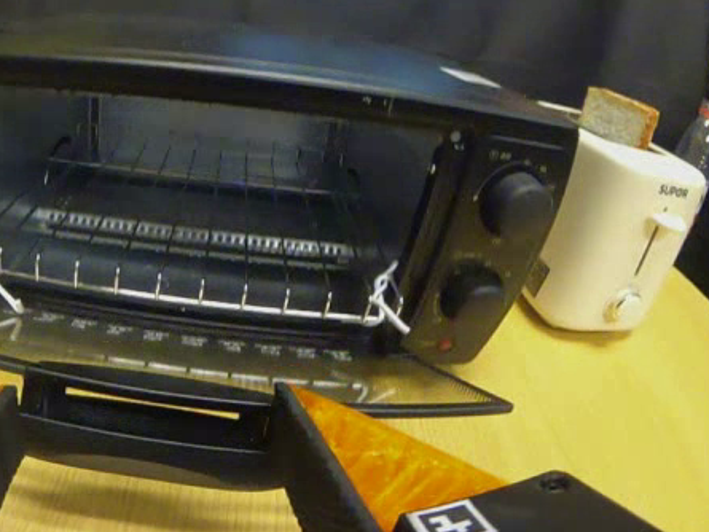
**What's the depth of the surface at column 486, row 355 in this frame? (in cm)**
approximately 35.4 cm

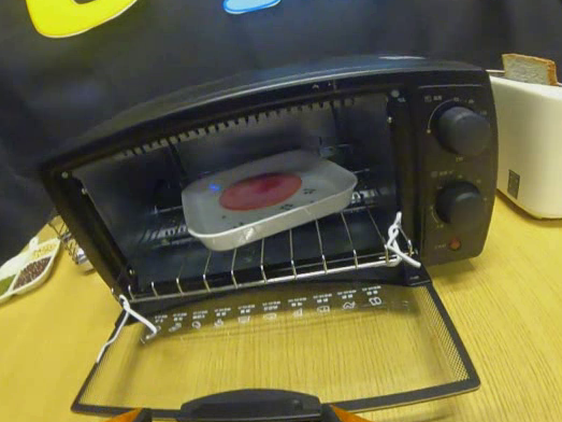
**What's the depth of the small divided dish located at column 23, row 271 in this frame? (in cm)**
approximately 44.3 cm

